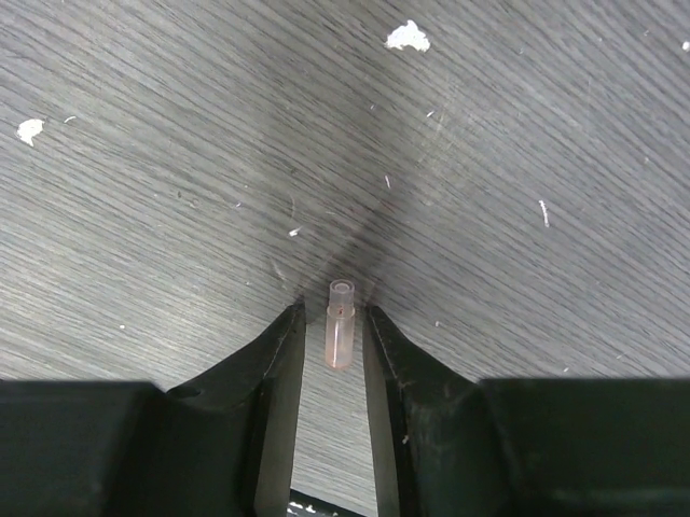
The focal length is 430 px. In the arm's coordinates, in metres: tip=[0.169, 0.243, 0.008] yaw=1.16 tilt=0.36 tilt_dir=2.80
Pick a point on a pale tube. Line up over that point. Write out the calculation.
Pale tube: at (341, 302)
Spot straight below the gripper: (333, 314)
Gap right in the image ≈ 0.003 m
Gap up in the image ≈ 0.007 m
Image right, in the arm's axes = (cos(yaw), sin(yaw)) = (cos(1.16), sin(1.16)) = (0.399, 0.917)
Image up, in the arm's axes = (-sin(yaw), cos(yaw)) = (-0.917, 0.399)
Move = gap right × image right + gap up × image up = 0.003 × (0.399, 0.917) + 0.007 × (-0.917, 0.399) = (-0.005, 0.006) m
New position = tip + move = (0.169, 0.243) + (-0.005, 0.006) = (0.164, 0.249) m
Distance to move = √((-0.005)² + 0.006²) = 0.008 m
Lined up before the move (within 0.02 m)? 0.008 < 0.02, so yes
